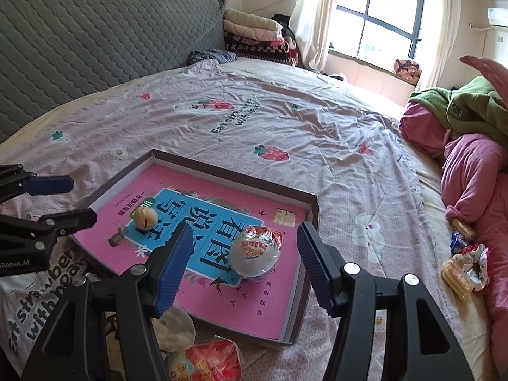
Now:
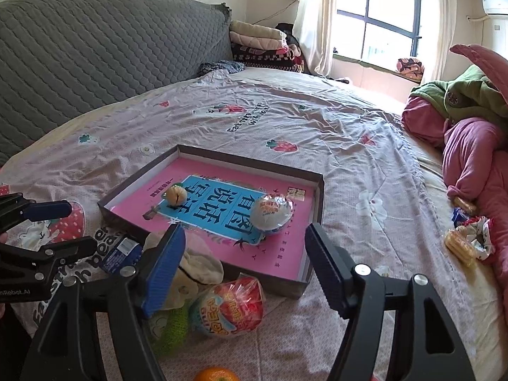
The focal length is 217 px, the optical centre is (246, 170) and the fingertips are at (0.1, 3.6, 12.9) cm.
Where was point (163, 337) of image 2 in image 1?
out of view
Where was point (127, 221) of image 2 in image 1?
[86, 250]
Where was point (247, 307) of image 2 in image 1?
[222, 375]
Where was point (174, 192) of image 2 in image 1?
[142, 216]
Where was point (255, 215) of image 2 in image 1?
[236, 256]
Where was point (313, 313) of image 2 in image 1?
[296, 368]
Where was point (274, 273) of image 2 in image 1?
[254, 333]
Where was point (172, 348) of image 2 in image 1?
out of view
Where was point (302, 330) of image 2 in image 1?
out of view
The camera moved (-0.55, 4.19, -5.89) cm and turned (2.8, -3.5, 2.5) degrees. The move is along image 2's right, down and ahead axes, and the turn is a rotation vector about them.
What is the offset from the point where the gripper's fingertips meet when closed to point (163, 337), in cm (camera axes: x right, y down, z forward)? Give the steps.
Match in image 1: out of view, so can't triangulate
Estimated depth ≈ 13.7 cm
Right of the camera ≈ -7.3 cm
Down from the camera ≈ 14.5 cm
From the fingertips = (right, down, depth) − fingertips = (-7.3, 14.5, 13.7) − (0.1, 3.6, 12.9) = (-7.4, 10.9, 0.8) cm
Between the fingers? no
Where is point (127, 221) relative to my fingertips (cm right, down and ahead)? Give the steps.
Match in image 1: (86, 250)
Lens distortion: too large to triangulate
Estimated depth ≈ 24.2 cm
Right of the camera ≈ -15.3 cm
Down from the camera ≈ 6.4 cm
From the fingertips = (right, down, depth) − fingertips = (-15.3, 6.4, 24.2) − (0.1, 3.6, 12.9) = (-15.4, 2.8, 11.3) cm
Between the fingers? no
